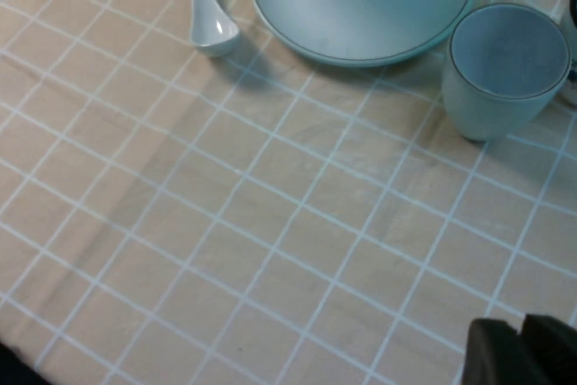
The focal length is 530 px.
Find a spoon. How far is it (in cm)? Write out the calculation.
Location: (214, 32)
Opposite edges: (191, 28), (238, 28)
Span in pixels = 238 - 191 = 47 px
True span ~ 4.0 cm
Distance = focal length * true span / span in pixels = 530 * 4.0 / 47 = 45.1 cm
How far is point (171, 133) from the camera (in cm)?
40.2
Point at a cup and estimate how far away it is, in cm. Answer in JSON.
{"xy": [506, 70], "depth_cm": 35.7}
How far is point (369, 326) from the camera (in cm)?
34.2
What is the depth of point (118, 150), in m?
0.399
